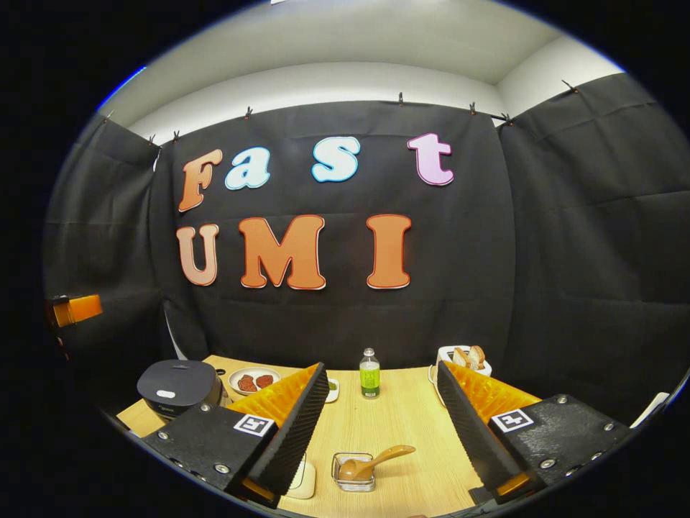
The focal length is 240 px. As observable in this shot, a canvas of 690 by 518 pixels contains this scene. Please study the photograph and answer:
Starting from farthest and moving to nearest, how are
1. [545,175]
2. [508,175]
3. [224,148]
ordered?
1. [224,148]
2. [508,175]
3. [545,175]

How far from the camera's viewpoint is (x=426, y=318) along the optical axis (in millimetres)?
856

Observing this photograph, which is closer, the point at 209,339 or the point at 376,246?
the point at 376,246

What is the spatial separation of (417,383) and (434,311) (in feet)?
1.091

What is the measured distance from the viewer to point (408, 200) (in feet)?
2.787

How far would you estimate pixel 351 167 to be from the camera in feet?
2.841

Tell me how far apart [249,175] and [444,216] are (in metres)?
0.859

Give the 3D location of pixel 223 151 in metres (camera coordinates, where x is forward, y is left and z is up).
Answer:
(0.918, 0.628, 0.600)

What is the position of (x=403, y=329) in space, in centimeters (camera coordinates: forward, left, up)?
(86.6, -23.0, -32.1)

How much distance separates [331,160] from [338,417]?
1.037 meters

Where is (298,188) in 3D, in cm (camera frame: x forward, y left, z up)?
(88.6, 19.5, 32.3)

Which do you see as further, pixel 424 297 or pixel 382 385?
pixel 424 297

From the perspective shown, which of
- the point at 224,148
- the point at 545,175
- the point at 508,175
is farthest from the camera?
the point at 224,148

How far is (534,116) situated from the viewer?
0.573 metres

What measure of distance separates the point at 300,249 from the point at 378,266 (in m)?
0.312

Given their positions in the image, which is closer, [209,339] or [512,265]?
[512,265]

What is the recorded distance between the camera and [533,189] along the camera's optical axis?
2.243ft

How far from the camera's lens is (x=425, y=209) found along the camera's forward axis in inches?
33.32

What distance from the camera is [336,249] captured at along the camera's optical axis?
87.8cm

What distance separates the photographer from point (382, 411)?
0.533 m

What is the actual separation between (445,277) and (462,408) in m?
0.840

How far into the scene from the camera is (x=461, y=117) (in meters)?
0.813

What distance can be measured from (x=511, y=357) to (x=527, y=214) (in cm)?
72.9
